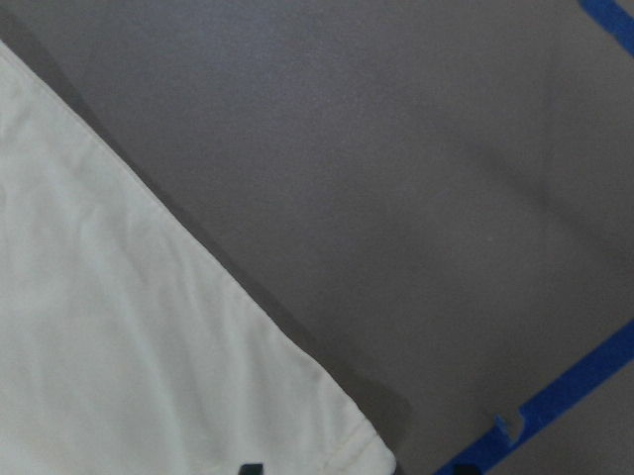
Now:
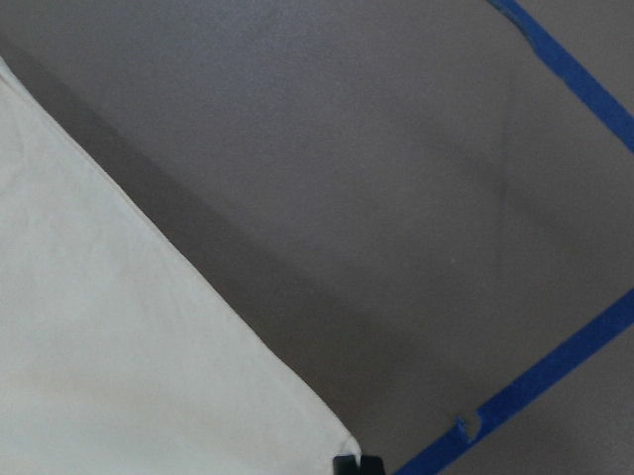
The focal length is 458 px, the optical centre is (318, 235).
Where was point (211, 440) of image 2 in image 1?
[215, 445]
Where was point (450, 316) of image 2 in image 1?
[488, 301]
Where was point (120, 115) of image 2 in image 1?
[112, 79]
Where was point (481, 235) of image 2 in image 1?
[523, 209]
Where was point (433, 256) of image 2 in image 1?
[468, 234]
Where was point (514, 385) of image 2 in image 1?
[563, 379]
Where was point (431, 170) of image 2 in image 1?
[465, 138]
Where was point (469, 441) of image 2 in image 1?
[510, 445]
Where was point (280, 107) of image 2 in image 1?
[293, 68]
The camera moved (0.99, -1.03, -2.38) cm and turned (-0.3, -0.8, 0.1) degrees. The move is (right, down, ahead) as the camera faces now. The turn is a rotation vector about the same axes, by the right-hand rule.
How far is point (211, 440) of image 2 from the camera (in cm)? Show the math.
Match in image 1: (215, 445)
Lens distortion: small
Without the rotation = (215, 445) rotated by (0.3, 0.8, -0.1) degrees = (222, 442)
Shift in x = 222 − 211 = 11 px
Pixels from centre = 222 − 318 = -96 px
Depth = (focal length × move right − pixels from centre × move ahead) / shift = (458 × 0.99 − (-96) × (-2.38)) / 11 = (453.42 − 228.48) / 11 = 224.94 / 11 = 20.4 cm
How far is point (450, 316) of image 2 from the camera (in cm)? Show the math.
Match in image 1: (488, 301)
Lens distortion: small
Without the rotation = (488, 301) rotated by (0.3, 0.8, -0.1) degrees = (495, 299)
Shift in x = 495 − 450 = 45 px
Pixels from centre = 495 − 318 = 177 px
Depth = (focal length × move right − pixels from centre × move ahead) / shift = (458 × 0.99 − 177 × (-2.38)) / 45 = (453.42 − (-421.26)) / 45 = 874.68 / 45 = 19.4 cm
